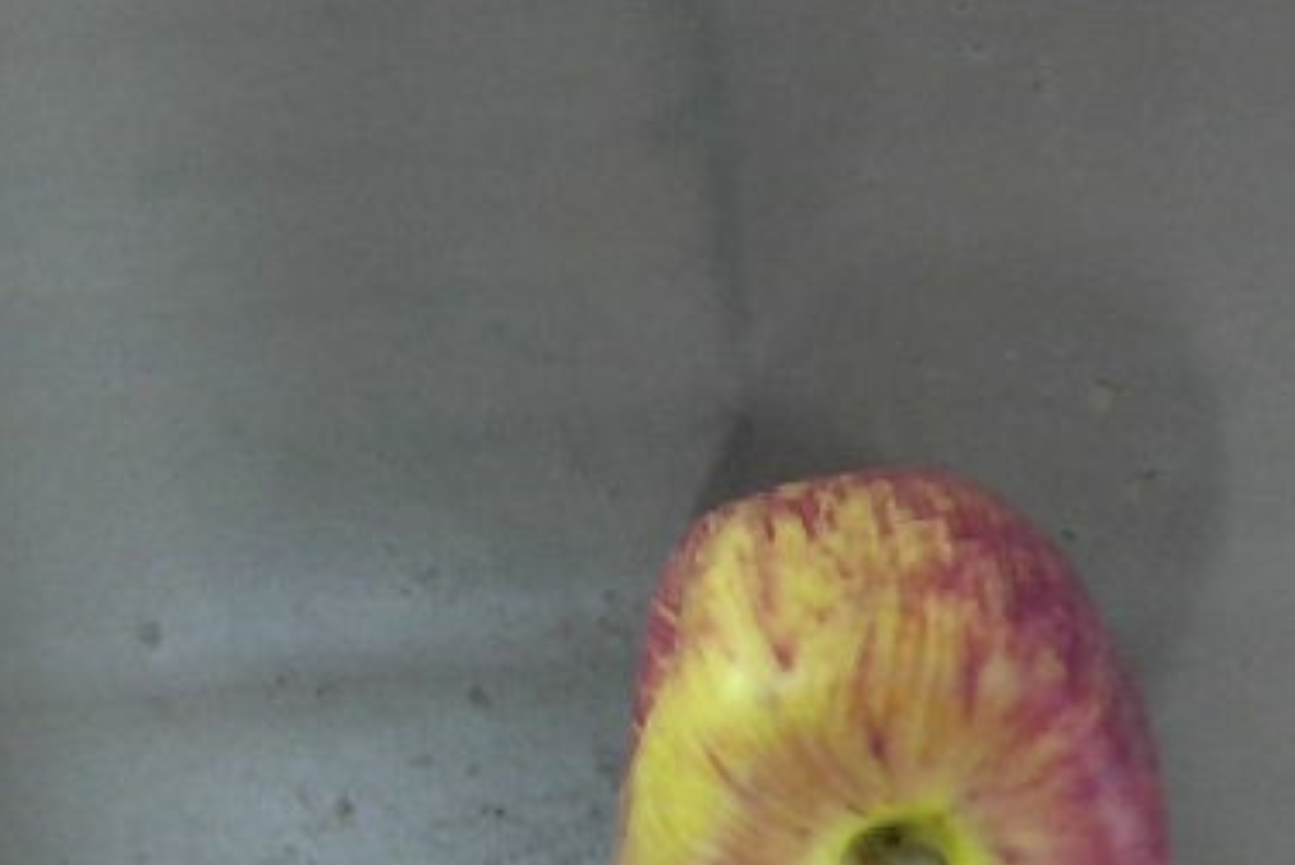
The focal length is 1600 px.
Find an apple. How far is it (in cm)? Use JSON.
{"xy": [900, 859], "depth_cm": 17.0}
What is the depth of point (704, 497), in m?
0.226
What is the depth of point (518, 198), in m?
0.220
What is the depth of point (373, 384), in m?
0.223
